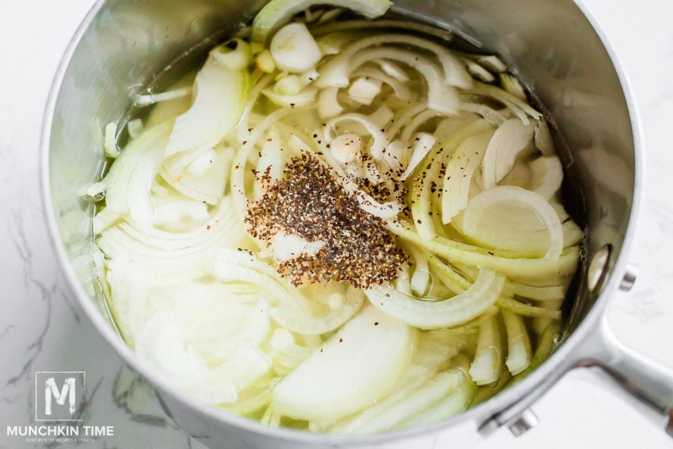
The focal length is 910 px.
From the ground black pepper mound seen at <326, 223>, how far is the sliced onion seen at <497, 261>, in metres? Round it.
0.06 m
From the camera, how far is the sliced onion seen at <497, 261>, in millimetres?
309 mm
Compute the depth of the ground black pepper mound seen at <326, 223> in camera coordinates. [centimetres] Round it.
31 cm
